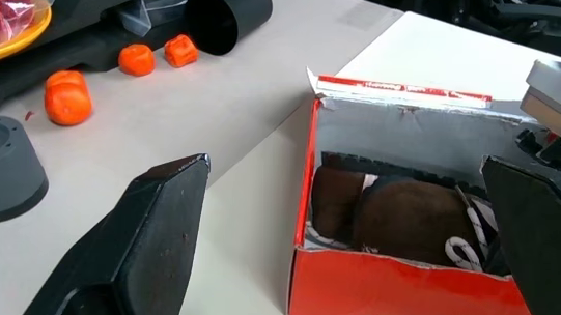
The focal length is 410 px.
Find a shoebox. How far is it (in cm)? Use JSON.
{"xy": [439, 133], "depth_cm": 34.1}
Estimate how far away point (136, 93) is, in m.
0.458
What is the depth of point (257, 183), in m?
0.367
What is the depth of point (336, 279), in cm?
23.6
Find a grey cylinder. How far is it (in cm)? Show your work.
Pixel: (15, 181)
Endpoints: (14, 120), (14, 217)
Apparent size = 217 - 120 = 97 px
Physical size ≈ 7.6 cm
Distance = focal length * physical size / apparent size = 410 * 7.6 / 97 = 32.1 cm
